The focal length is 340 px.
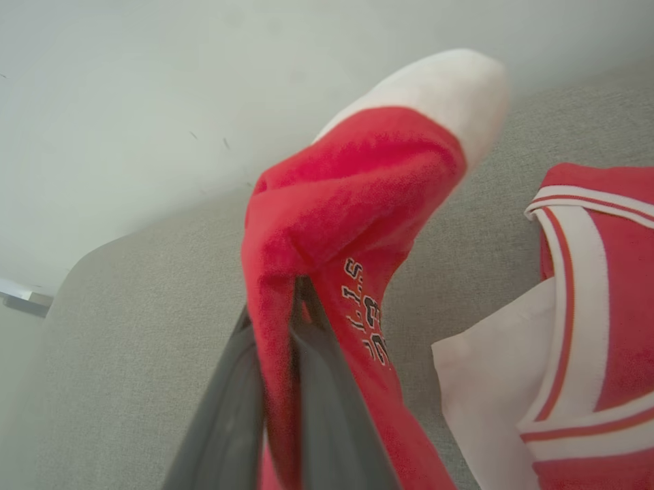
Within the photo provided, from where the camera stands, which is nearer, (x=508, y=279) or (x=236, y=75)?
(x=508, y=279)

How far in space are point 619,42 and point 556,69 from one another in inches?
2.11

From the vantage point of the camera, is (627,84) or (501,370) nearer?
(501,370)

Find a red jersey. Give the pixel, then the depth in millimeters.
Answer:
(644, 307), 141 millimeters

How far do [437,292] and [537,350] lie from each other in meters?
0.075

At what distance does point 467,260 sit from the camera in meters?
0.228

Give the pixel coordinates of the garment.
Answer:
(351, 177)

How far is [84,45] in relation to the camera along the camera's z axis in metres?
0.379

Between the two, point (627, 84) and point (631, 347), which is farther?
point (627, 84)

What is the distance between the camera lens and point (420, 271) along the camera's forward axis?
0.241 metres

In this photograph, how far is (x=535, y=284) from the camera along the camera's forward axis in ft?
0.658

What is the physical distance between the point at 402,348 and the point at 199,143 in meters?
0.431

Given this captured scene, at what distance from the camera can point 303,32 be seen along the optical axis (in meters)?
0.368

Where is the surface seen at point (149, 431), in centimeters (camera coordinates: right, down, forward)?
(-17.5, 18.5, 30.2)

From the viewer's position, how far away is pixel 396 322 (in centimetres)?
23.0

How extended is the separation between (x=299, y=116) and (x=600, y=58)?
12.71 inches

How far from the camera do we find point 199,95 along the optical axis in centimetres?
44.1

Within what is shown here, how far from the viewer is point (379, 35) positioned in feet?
1.197

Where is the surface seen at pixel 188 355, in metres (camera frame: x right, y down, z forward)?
(-0.141, 0.113, 0.324)
